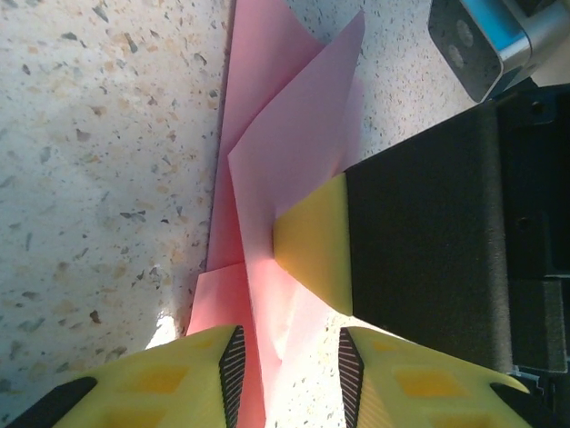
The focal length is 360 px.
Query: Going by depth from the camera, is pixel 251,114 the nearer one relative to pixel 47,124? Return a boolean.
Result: false
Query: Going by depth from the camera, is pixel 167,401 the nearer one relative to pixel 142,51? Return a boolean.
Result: true
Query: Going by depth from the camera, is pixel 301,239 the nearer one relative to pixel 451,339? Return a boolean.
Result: false
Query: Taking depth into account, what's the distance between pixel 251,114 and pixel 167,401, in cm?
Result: approx. 9.3 cm
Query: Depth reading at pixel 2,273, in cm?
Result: approx. 7.1 cm
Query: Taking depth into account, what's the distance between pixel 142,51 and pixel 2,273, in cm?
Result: approx. 6.1 cm
